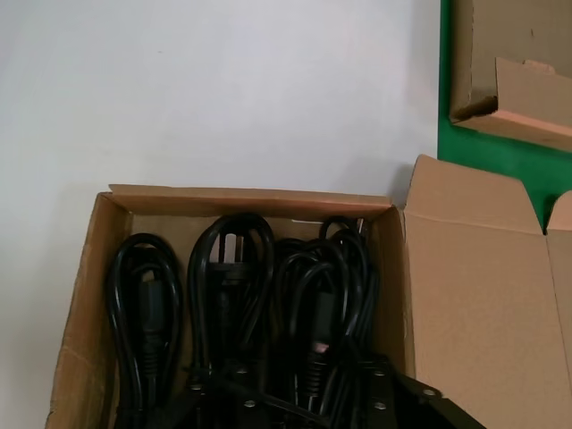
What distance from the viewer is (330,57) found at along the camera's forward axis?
299 millimetres

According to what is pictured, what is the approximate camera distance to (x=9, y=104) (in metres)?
0.250

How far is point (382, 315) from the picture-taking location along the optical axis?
23.3cm

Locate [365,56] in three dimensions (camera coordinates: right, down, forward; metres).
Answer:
(0.068, -0.140, 0.305)

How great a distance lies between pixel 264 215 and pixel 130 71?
155mm

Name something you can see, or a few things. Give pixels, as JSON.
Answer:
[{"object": "cables", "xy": [237, 305]}]

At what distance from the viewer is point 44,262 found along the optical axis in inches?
9.25

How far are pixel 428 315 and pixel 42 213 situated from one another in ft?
0.880

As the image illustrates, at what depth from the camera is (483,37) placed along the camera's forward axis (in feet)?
1.106

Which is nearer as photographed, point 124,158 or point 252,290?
point 252,290

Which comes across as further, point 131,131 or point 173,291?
point 131,131

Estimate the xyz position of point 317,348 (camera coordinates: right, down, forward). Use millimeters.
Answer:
(15, 66, 176)

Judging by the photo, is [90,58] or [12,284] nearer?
[12,284]

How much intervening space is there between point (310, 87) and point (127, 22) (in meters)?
0.154

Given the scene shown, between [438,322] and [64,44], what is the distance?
1.102 feet

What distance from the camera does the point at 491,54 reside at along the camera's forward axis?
0.334 metres

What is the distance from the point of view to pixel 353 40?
12.07 inches

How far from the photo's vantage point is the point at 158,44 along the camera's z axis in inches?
10.89
